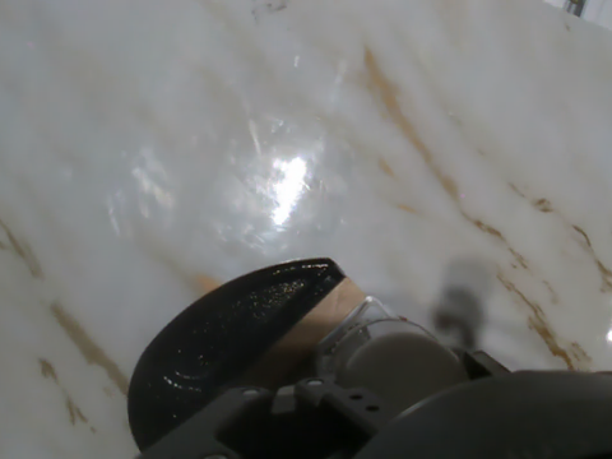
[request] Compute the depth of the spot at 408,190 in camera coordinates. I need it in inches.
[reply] 12.5 inches
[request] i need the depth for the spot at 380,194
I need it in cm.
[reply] 31.7 centimeters
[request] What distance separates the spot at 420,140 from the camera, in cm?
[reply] 32.0 centimeters
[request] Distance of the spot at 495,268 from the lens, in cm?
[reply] 32.0 centimeters
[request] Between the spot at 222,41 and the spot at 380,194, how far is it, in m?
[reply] 0.120 meters
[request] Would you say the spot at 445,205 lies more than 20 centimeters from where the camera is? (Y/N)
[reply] Y
